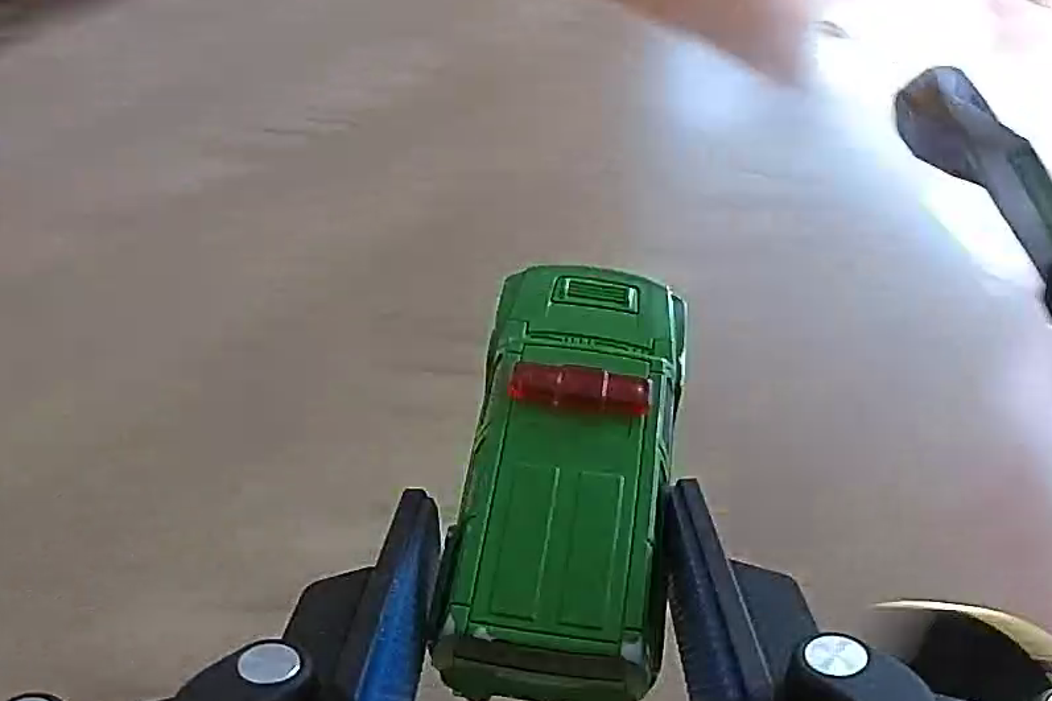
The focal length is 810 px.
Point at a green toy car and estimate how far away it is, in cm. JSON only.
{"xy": [566, 474], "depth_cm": 11.1}
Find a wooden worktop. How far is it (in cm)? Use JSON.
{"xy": [170, 271], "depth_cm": 28.1}
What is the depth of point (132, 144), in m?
0.33
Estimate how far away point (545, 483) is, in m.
0.11
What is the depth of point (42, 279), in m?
0.27
